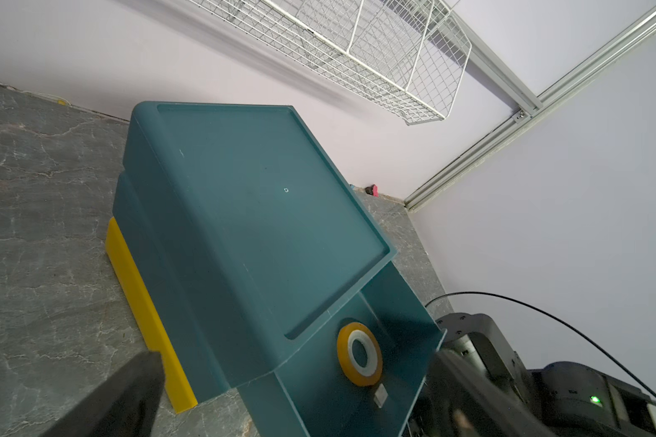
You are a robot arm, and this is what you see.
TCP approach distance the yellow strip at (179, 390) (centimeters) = 11.0
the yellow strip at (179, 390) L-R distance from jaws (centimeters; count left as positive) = +11.1
